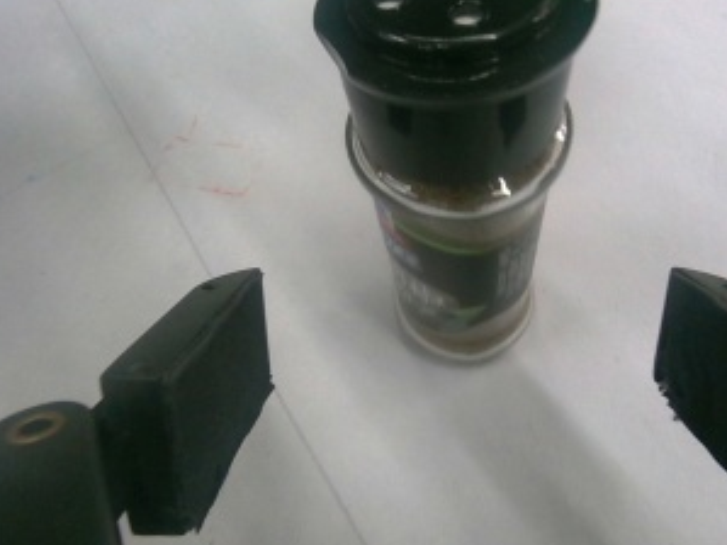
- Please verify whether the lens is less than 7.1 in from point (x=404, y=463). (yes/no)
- Yes
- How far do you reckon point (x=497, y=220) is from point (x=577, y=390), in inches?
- 3.0 in
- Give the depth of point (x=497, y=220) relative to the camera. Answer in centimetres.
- 9.1 cm
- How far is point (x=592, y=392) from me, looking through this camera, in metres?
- 0.142 m
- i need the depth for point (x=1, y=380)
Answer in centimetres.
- 17.9 cm
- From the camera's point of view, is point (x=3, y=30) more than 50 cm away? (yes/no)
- No
